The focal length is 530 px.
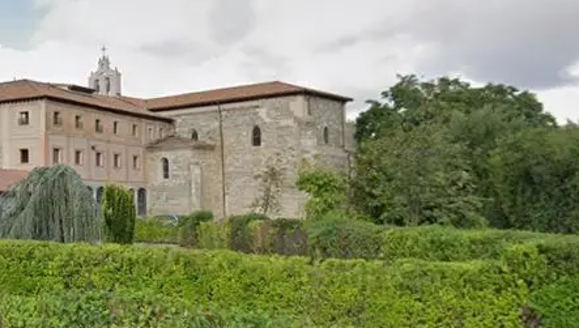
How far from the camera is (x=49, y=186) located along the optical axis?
449 inches

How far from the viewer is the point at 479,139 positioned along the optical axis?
33.5 m

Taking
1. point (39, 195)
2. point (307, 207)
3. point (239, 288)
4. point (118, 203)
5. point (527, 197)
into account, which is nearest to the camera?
point (239, 288)

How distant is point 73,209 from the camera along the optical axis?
457 inches

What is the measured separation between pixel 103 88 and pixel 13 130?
794 inches

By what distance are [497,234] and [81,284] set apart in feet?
28.5

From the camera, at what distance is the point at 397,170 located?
69.1 ft

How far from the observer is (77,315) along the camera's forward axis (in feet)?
9.72

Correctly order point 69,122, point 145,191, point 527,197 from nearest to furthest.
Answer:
point 527,197 → point 69,122 → point 145,191

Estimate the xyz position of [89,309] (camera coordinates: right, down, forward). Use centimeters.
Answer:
(-120, 87, 301)

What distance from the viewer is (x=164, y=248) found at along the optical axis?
838 cm

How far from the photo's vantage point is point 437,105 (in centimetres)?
4135

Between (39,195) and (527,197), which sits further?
(527,197)

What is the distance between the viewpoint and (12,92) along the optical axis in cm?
3254

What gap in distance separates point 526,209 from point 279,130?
2172 centimetres

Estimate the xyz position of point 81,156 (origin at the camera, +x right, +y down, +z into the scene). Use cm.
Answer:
(-1447, -51, 3458)

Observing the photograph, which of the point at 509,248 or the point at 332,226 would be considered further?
the point at 332,226

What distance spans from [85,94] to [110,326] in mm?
41637

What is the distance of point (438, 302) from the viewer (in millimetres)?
8911

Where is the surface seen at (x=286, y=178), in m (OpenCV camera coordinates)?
(-0.52, 1.03, 38.99)

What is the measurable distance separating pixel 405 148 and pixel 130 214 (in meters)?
10.7

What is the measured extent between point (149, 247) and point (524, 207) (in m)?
15.4

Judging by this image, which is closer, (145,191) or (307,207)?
(307,207)
